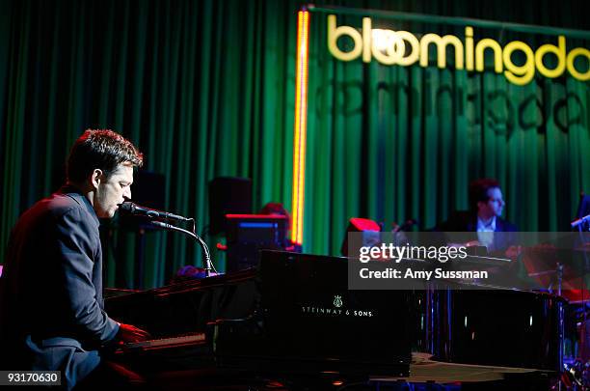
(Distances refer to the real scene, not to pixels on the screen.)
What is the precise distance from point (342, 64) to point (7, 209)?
11.8 feet

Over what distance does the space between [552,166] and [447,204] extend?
1.26 metres

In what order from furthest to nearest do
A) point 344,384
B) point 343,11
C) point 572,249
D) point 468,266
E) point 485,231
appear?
point 343,11
point 485,231
point 572,249
point 468,266
point 344,384

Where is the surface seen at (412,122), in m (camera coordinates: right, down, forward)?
(1.24, -0.78, 7.95)

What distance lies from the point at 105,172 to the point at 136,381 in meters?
0.82

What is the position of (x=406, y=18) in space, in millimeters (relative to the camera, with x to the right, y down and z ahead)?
(1132, -1793, 7633)

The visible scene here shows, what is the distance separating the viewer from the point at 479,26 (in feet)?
26.0

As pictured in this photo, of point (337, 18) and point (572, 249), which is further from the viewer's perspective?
point (337, 18)

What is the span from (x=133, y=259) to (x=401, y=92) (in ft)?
10.7

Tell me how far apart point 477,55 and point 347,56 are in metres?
1.44

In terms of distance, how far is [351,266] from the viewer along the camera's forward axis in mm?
2861

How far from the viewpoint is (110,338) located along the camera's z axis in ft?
9.09

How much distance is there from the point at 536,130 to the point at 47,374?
22.3 feet

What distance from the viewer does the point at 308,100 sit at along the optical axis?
768 centimetres

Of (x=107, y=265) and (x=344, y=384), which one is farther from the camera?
(x=107, y=265)

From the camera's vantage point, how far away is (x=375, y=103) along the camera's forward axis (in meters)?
7.83

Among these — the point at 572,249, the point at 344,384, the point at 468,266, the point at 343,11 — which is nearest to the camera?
the point at 344,384

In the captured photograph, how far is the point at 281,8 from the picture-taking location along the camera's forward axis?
7797 millimetres

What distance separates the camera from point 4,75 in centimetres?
712

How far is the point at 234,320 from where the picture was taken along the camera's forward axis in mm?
2705

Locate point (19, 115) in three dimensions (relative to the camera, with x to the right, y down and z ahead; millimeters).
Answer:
(-2591, -753, 7070)

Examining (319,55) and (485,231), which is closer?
(485,231)

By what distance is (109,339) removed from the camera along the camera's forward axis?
2.77m
